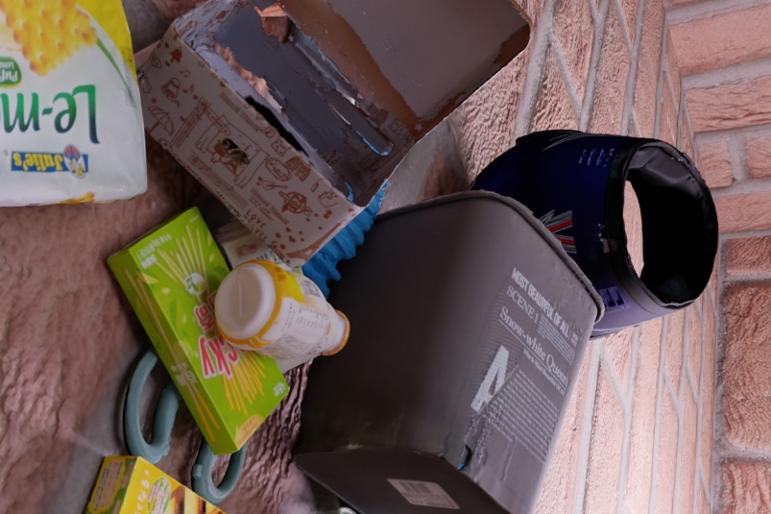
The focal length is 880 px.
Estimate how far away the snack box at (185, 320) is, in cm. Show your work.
Opposite edges: (150, 231), (258, 428)
Physical size ~ 15.7 cm
Apparent size = sqrt((258 - 150)**2 + (428 - 231)**2) = 225 px
Distance = focal length * physical size / apparent size = 880 * 15.7 / 225 = 61.4 cm
